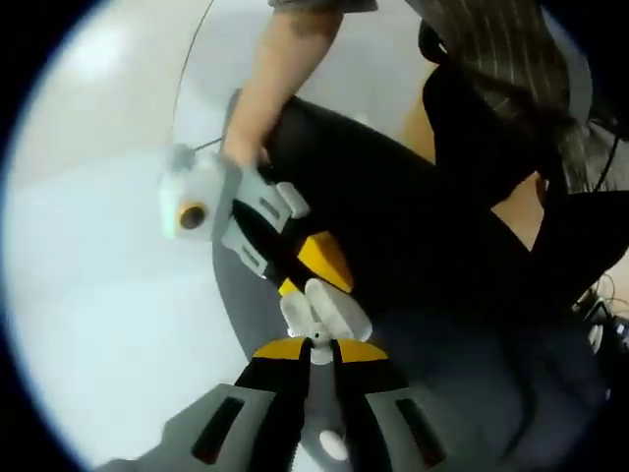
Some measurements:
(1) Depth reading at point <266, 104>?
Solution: Approximately 18.9cm
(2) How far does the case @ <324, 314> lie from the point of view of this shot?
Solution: Approximately 14.2cm
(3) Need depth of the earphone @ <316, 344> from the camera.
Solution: Approximately 11.5cm
